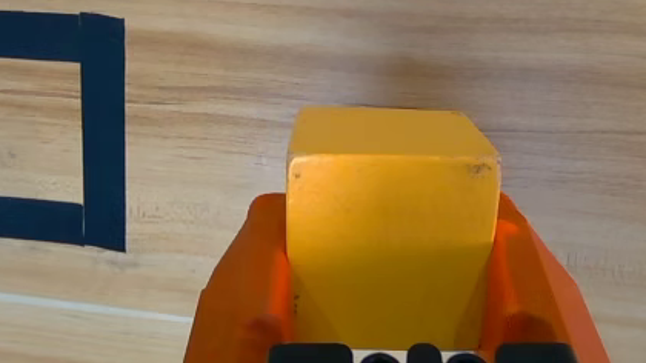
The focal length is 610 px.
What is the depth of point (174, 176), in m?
0.26
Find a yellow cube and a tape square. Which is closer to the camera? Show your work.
Yellow cube: pixel (388, 243), depth ~ 12.3 cm
Tape square: pixel (13, 126), depth ~ 26.4 cm
Comparison: 12.3 < 26.4
Closer to the camera: yellow cube
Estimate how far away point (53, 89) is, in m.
0.26
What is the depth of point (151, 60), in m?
0.25
